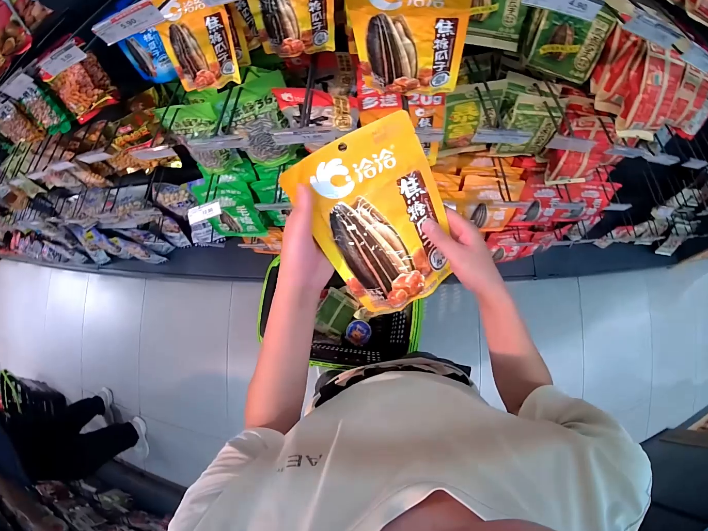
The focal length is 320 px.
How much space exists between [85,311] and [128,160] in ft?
4.626

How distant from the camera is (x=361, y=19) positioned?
0.992ft

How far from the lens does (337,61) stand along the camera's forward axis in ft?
1.953

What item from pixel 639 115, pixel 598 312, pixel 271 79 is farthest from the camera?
pixel 598 312

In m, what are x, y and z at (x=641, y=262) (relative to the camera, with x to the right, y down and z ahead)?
(1.557, 0.041, 1.194)

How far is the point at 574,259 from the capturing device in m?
1.256

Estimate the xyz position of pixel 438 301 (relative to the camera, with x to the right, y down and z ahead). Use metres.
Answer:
(0.377, 0.166, 1.389)

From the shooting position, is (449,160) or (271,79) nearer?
(271,79)

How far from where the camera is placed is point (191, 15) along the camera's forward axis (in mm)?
328

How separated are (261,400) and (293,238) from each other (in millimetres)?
212

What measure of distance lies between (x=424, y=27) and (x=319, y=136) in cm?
23.9

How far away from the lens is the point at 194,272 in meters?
1.475

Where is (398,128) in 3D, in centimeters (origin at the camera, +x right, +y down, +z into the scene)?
(4.7, -14.2, 30.7)

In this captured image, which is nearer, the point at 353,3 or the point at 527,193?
the point at 353,3

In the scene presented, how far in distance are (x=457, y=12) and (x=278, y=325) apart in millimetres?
435

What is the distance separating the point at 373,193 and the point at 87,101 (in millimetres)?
631

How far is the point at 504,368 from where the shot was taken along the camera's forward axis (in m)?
0.397

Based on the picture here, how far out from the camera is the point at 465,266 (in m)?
0.357

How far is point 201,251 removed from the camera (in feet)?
4.756

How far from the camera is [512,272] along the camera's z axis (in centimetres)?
134.6

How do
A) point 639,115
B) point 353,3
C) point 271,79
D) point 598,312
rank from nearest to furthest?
point 353,3 → point 639,115 → point 271,79 → point 598,312

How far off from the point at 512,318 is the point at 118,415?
6.582ft

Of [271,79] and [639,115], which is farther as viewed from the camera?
[271,79]
